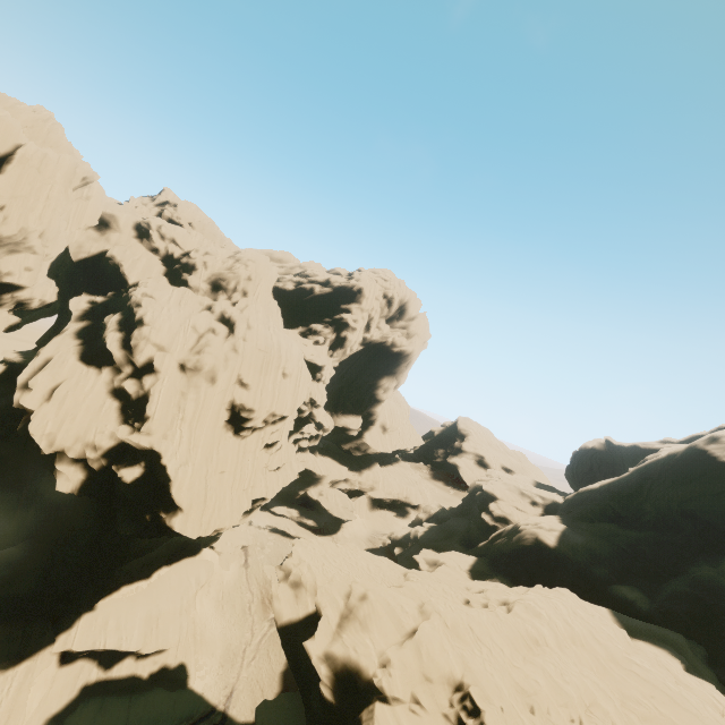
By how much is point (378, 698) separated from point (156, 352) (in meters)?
34.6

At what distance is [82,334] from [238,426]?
1891 cm

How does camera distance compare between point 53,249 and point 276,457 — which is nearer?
point 53,249

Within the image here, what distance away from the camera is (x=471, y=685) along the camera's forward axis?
20.7 m

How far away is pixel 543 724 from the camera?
1966 cm

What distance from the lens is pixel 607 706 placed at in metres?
21.5

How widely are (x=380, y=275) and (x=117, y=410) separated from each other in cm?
4699

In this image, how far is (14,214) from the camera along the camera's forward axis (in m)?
30.3

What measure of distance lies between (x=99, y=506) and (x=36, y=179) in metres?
28.9

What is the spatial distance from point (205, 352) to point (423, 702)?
34387 millimetres

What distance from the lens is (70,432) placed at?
3075 cm

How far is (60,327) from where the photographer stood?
44125 mm

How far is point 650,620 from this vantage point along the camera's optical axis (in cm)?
3203

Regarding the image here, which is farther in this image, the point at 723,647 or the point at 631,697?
the point at 723,647

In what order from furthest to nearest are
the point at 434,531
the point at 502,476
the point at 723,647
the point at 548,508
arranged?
the point at 502,476 → the point at 434,531 → the point at 548,508 → the point at 723,647

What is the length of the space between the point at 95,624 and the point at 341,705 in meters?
28.6

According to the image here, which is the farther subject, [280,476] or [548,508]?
[548,508]

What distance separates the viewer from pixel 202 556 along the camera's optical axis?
4878 cm

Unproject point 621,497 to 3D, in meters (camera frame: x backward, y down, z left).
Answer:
(-45.28, 16.91, -32.33)

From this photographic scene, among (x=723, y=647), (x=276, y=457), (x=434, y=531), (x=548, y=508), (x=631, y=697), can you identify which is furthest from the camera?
(x=434, y=531)

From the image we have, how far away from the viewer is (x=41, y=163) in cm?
3231

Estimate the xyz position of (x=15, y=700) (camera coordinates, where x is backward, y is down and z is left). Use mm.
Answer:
(-28281, 26381, 27088)

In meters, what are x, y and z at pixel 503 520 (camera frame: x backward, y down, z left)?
(-51.91, 22.63, -20.19)
